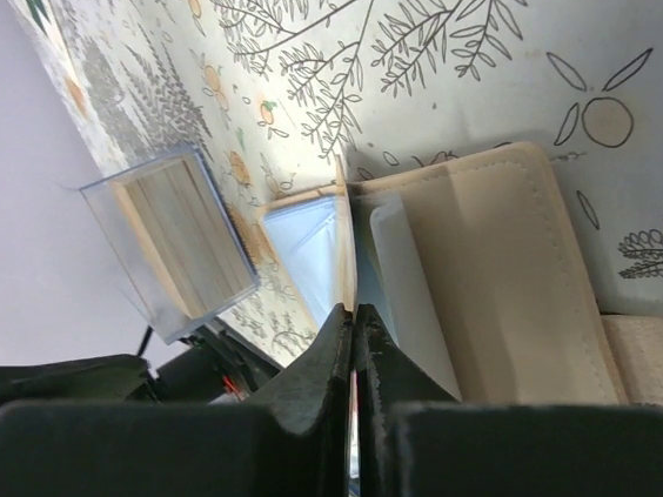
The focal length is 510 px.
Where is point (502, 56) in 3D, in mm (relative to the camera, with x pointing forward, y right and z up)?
(97, 33, 37)

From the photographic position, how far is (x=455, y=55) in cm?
10.6

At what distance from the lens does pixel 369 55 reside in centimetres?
12.8

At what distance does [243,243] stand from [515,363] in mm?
200

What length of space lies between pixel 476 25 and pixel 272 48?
8.6 cm

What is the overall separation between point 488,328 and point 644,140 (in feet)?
0.200

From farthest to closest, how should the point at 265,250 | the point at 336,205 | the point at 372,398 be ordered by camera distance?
the point at 265,250, the point at 336,205, the point at 372,398

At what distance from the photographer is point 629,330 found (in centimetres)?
10.0

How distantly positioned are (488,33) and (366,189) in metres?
0.060

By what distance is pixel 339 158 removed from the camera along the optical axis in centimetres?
16.4

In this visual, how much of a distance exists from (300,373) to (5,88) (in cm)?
76.1

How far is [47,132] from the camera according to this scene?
28.24 inches

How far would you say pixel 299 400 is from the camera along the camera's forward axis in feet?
0.264

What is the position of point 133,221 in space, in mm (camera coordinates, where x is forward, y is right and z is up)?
(274, -104, 14)

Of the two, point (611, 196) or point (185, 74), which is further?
point (185, 74)

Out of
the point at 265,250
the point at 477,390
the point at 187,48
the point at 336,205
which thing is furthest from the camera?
the point at 265,250

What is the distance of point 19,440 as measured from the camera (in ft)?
0.112

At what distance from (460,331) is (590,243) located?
0.154 feet

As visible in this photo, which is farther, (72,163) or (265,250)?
(72,163)

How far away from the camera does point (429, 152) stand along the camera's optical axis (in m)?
0.127

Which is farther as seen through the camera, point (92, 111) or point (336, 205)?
point (92, 111)

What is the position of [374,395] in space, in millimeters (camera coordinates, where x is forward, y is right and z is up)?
(82, 7, -24)

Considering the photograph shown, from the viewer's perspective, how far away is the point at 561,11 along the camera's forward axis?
0.083m
